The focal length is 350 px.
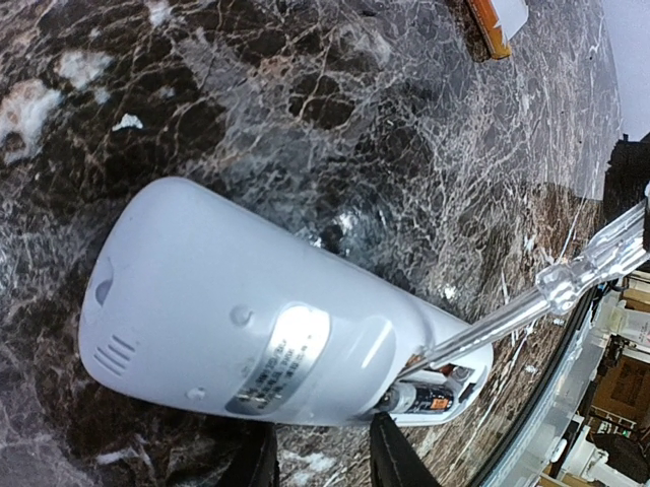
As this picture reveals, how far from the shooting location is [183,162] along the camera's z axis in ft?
0.23

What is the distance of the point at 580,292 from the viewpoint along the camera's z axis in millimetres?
68

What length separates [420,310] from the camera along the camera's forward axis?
9.3 cm

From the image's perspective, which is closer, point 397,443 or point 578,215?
point 397,443

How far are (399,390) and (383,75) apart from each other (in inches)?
3.55

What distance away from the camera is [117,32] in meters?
0.05

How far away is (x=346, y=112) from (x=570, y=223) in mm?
238

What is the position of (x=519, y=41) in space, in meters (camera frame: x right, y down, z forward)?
(0.108, -0.108, 0.142)

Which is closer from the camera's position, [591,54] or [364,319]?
[364,319]

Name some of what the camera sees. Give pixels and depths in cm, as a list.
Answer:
- white remote [234,316]: 5.7 cm
- loose battery [432,400]: 10.0 cm

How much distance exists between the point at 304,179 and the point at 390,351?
4.7 cm

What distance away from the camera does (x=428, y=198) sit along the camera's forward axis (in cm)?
11.4

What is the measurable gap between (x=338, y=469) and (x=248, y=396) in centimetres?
8.4

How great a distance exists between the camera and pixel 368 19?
8.7 centimetres

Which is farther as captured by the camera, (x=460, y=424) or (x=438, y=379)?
(x=460, y=424)

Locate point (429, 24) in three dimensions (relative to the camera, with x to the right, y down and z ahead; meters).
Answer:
(0.040, -0.077, 0.101)

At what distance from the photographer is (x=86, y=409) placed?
6.3cm

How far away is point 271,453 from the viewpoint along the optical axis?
79 mm
